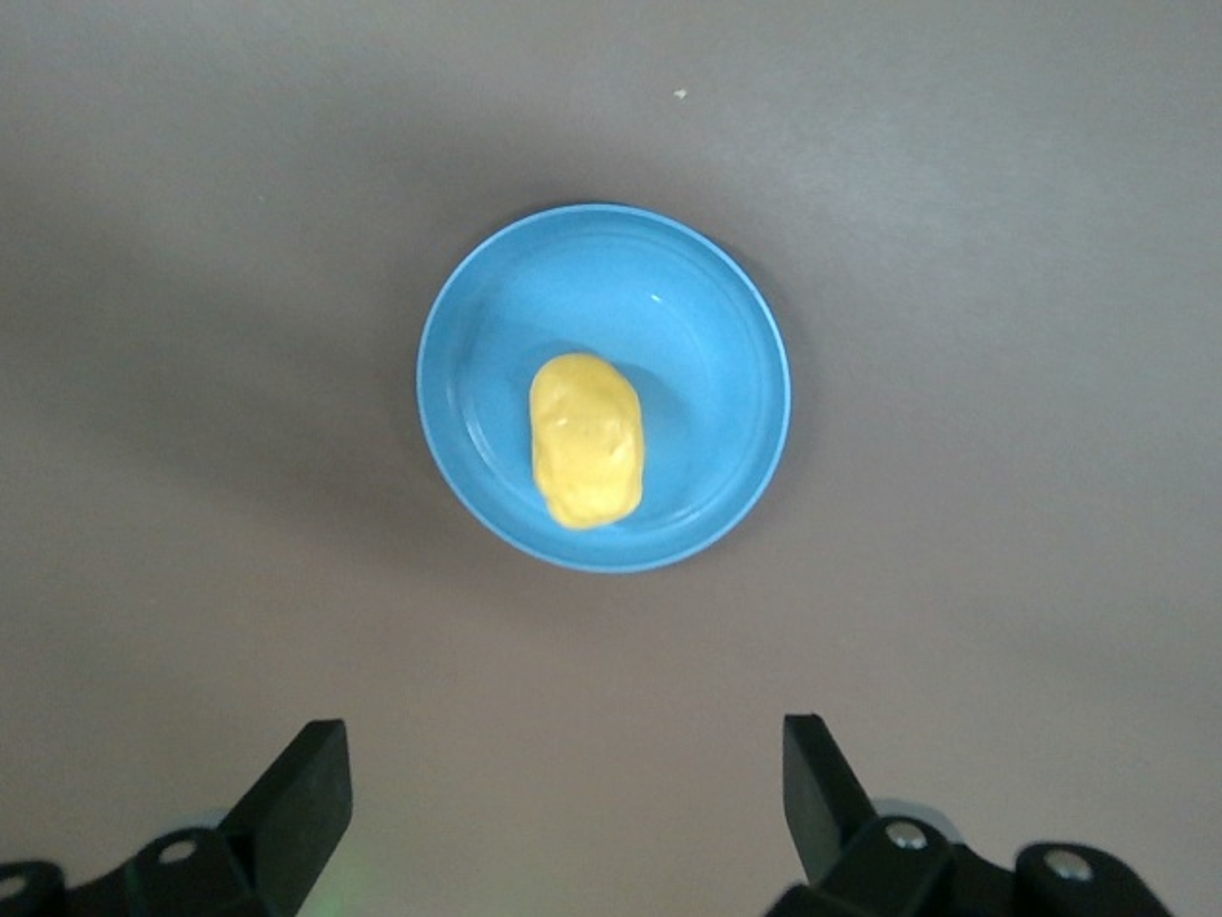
- Do you see a potato anywhere? Yes or no?
- Yes.
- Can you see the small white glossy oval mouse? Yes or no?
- No.
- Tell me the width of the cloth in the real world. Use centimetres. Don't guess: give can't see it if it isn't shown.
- can't see it
